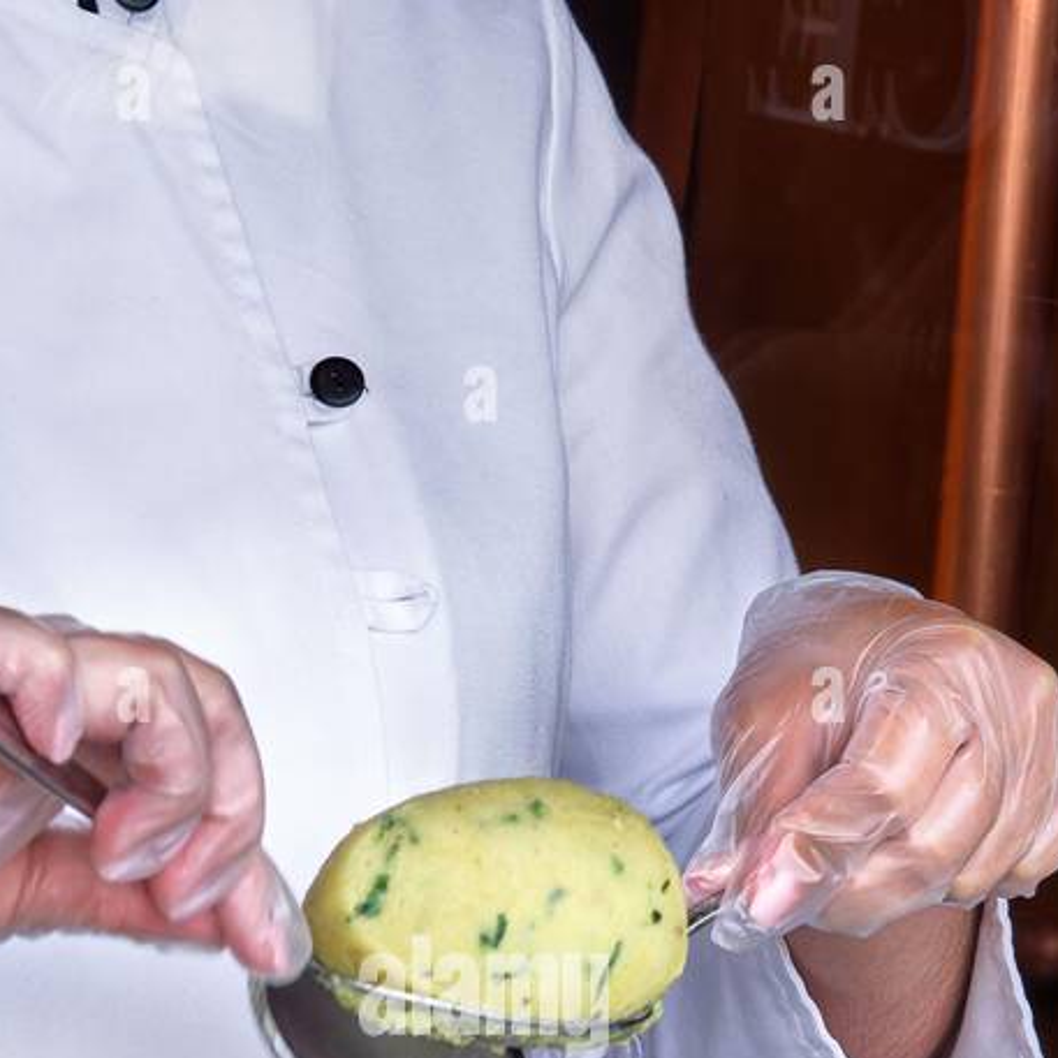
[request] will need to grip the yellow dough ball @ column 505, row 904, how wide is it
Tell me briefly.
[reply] The yellow dough ball @ column 505, row 904 is approximately 0.062 m in width.
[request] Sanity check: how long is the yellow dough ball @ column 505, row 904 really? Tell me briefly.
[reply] The maximum extent of the yellow dough ball @ column 505, row 904 is roughly 0.093 m.
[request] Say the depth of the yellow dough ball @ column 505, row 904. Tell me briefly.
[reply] The yellow dough ball @ column 505, row 904 lies at roughly 1.197 m from the camera.
